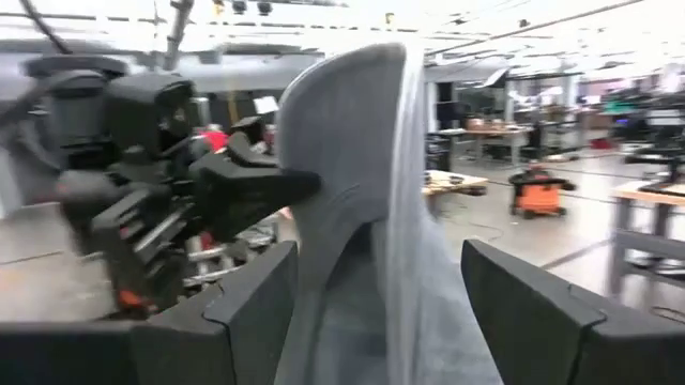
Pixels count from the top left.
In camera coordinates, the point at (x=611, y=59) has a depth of 4.91 metres.
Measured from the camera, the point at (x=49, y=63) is 0.26 metres away.
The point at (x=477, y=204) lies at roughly 4.50 metres from the camera.
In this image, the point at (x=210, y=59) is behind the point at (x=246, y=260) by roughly 2.70 metres.
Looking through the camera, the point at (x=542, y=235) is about 3.43 metres away.
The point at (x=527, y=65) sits 5.39 metres from the camera.
